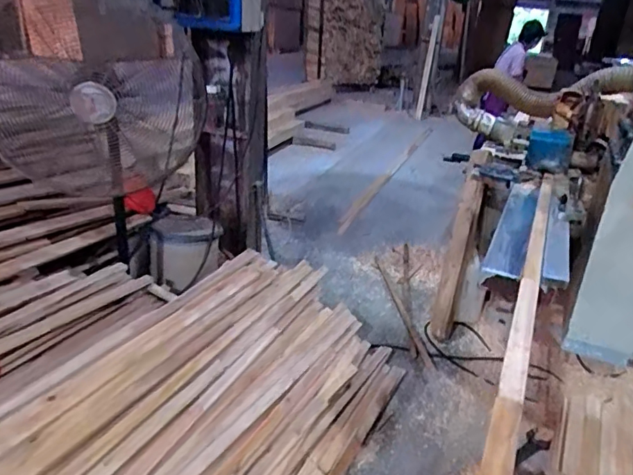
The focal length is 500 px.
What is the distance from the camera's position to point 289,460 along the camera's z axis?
1.561 meters

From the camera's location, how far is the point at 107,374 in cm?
147.9

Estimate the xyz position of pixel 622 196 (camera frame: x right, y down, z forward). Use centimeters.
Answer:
(89.3, -11.8, 141.2)

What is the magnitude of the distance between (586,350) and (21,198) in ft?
7.546

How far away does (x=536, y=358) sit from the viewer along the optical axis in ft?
7.459

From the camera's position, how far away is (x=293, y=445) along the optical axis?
160.7 cm

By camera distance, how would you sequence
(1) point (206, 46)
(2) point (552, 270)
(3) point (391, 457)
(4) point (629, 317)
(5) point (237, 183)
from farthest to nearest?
(5) point (237, 183) > (1) point (206, 46) > (3) point (391, 457) > (4) point (629, 317) > (2) point (552, 270)

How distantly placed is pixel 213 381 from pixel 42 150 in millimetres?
1638

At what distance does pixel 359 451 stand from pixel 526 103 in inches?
73.29

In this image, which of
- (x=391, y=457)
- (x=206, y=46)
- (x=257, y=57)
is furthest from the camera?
(x=206, y=46)

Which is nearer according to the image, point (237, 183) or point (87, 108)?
point (87, 108)

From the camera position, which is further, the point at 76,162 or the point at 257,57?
the point at 76,162

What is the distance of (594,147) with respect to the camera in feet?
6.994

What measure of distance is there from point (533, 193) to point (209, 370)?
1359mm

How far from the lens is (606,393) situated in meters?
2.216

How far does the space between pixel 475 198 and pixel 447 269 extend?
0.387 m

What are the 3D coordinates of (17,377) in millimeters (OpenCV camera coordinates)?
(-959, 449, 1655)

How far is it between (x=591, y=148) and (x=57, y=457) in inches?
87.94

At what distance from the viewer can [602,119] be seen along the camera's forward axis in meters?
2.082

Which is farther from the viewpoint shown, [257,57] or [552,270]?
[257,57]

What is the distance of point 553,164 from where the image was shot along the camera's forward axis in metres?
2.120

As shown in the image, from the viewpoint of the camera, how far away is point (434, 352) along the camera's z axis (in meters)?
2.381

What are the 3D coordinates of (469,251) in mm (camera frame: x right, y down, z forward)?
(788, 70, 2529)
